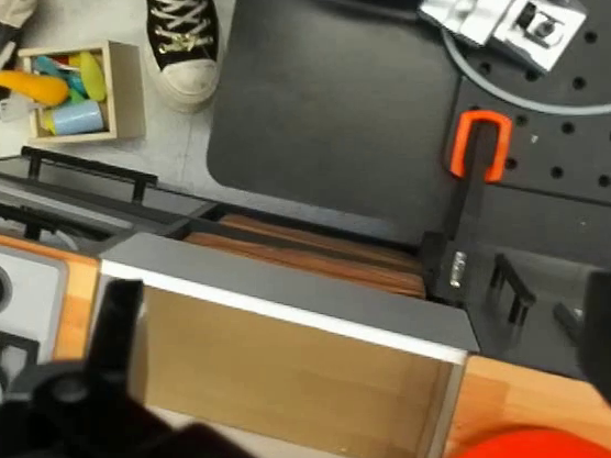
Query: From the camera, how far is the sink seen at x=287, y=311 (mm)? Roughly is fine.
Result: 778 millimeters
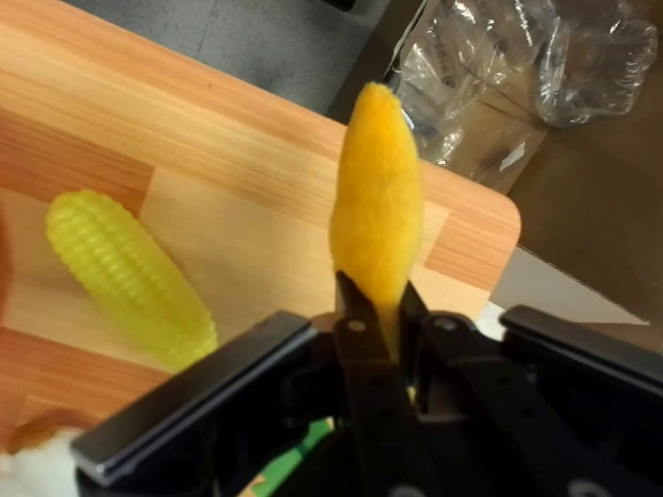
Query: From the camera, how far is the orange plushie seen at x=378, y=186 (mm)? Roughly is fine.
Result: 153 millimeters
